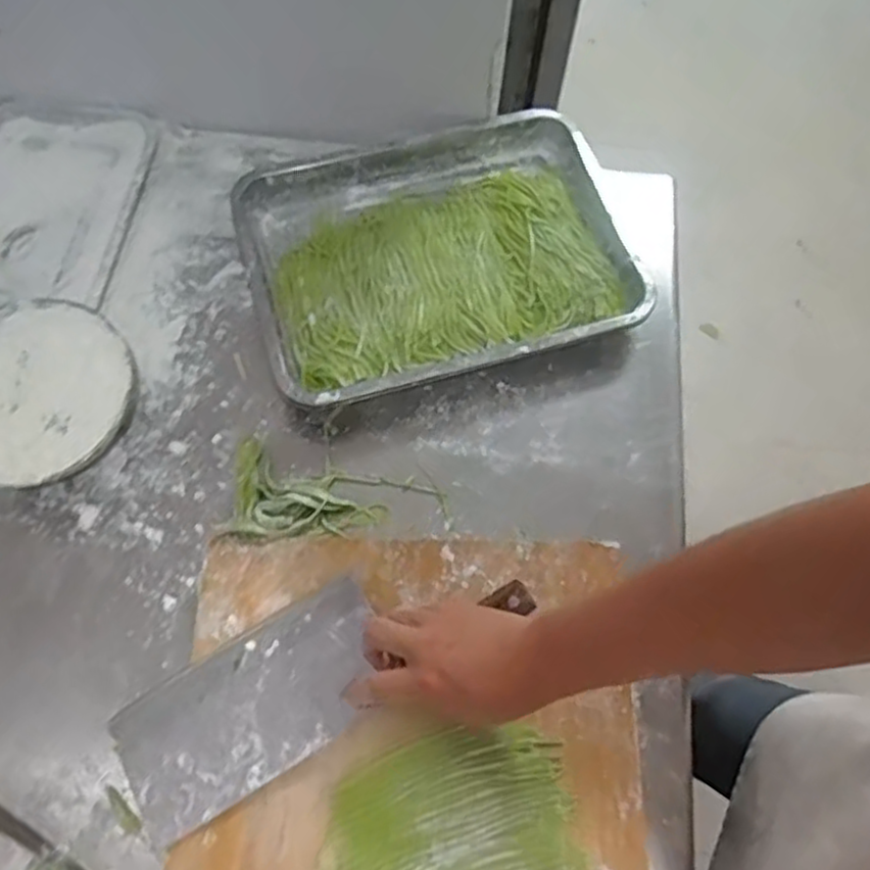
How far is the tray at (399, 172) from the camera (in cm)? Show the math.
Endpoints: (252, 300), (606, 206)
Actual span ≈ 38.6 cm
Apparent span = √((606 - 252)² + (300 - 206)²) = 366 px
Focal length ≈ 750 px
Depth = focal length × actual span / apparent span = 750 × 38.6 / 366 = 79.1 cm
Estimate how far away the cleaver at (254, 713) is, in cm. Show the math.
Endpoints: (122, 770), (367, 613)
Actual span ≈ 23.7 cm
Apparent span = √((367 - 122)² + (770 - 613)²) = 291 px
Depth = focal length × actual span / apparent span = 750 × 23.7 / 291 = 61.1 cm
